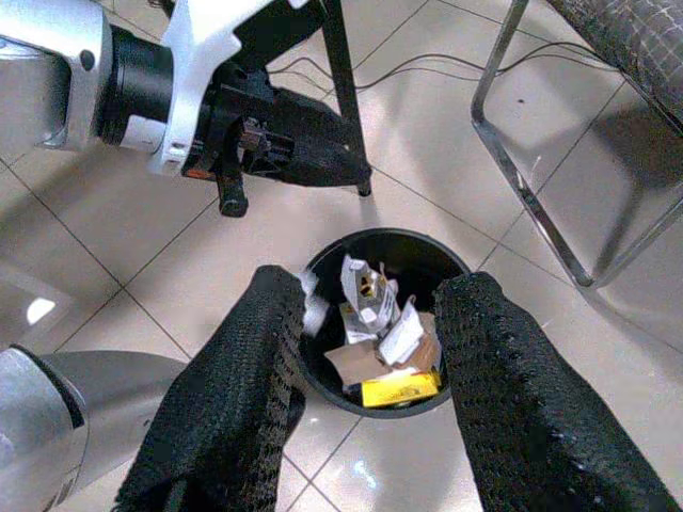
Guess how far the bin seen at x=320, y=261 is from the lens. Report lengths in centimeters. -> about 56.7 centimeters
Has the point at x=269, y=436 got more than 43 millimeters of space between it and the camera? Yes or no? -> yes
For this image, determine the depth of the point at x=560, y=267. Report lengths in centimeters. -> about 77.0 centimeters
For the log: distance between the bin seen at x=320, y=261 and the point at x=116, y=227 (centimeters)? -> about 59.2 centimeters
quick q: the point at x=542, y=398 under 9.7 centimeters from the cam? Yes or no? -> yes
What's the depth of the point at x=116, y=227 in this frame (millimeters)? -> about 937 millimeters
